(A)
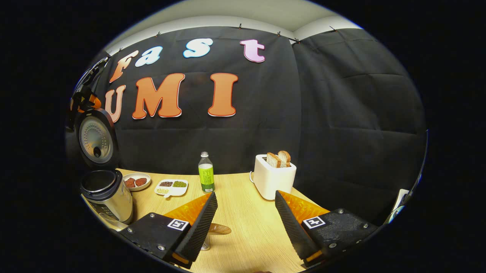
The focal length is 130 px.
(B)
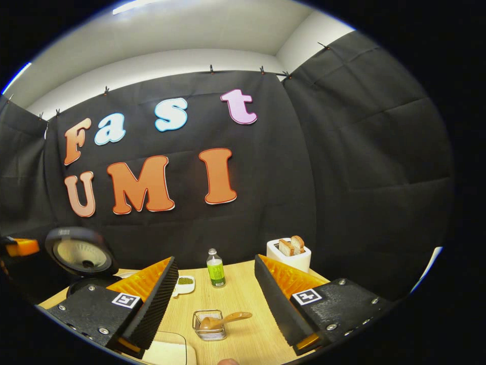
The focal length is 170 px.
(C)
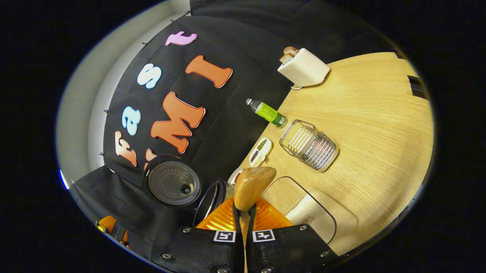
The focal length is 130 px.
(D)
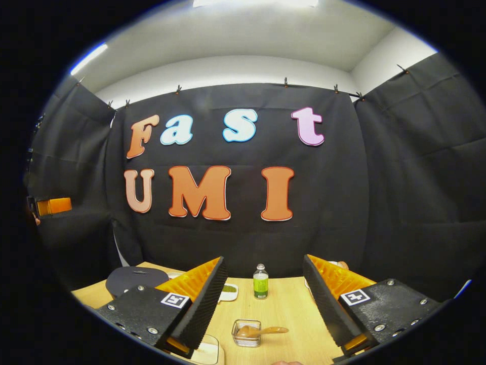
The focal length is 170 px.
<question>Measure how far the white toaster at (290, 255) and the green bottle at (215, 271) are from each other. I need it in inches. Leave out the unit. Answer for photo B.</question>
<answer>11.2</answer>
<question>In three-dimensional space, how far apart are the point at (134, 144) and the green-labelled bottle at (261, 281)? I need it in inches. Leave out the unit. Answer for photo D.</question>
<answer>42.6</answer>
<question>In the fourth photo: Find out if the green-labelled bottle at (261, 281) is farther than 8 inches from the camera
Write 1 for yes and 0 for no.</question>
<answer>1</answer>
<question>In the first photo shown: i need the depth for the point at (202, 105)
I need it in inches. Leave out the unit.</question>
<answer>24.4</answer>
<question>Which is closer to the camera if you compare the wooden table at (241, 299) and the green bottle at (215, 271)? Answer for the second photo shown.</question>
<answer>wooden table</answer>
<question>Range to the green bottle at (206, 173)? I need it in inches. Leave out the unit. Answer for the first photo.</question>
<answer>17.9</answer>
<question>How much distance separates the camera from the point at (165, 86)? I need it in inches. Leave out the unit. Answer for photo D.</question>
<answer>35.4</answer>
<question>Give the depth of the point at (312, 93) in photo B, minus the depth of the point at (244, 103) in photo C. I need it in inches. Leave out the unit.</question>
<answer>5.1</answer>
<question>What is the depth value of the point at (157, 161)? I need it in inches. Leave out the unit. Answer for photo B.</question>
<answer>27.4</answer>
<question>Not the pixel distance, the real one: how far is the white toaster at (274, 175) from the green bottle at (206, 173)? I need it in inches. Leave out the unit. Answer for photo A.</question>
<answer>10.4</answer>
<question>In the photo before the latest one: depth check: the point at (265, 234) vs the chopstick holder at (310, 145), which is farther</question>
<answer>chopstick holder at (310, 145)</answer>
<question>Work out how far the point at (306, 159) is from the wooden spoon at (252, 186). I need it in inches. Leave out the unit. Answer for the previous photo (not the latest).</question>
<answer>6.0</answer>
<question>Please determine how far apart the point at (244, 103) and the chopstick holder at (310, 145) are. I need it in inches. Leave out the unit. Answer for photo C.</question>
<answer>23.0</answer>
